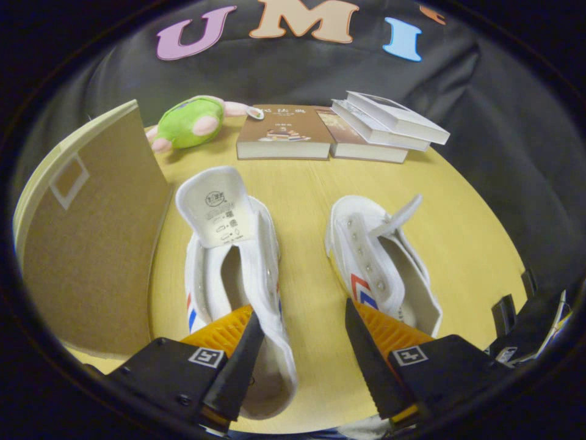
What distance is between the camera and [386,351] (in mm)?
68

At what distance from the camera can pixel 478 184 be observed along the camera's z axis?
61.1cm

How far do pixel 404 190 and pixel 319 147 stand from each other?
0.178m

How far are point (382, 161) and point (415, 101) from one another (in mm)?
618

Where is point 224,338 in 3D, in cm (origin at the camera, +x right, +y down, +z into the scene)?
(-4.0, 7.4, 8.7)

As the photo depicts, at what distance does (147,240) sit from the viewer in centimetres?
19.2

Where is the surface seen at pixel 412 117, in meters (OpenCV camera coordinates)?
(0.268, -0.279, 0.342)

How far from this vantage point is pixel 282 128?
36.2cm

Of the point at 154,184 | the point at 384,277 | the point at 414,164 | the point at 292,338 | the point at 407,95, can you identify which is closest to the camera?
the point at 384,277

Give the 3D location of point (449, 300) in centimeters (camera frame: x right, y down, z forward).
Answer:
(20.4, 12.1, 18.2)

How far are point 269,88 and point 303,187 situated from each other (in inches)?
24.37

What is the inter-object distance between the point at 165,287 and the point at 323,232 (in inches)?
8.15

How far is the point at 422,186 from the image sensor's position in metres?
0.337

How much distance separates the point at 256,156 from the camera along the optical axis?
0.336m

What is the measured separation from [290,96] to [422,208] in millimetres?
681

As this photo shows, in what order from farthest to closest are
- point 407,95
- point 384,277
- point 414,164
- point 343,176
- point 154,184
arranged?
1. point 407,95
2. point 414,164
3. point 343,176
4. point 154,184
5. point 384,277

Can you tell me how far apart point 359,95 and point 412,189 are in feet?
1.200

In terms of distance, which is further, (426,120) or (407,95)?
(407,95)

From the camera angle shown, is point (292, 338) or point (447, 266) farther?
point (447, 266)

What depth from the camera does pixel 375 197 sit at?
11.81 inches

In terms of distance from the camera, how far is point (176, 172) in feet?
1.016

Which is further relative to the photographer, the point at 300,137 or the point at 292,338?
the point at 300,137

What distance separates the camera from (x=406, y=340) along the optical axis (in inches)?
2.88
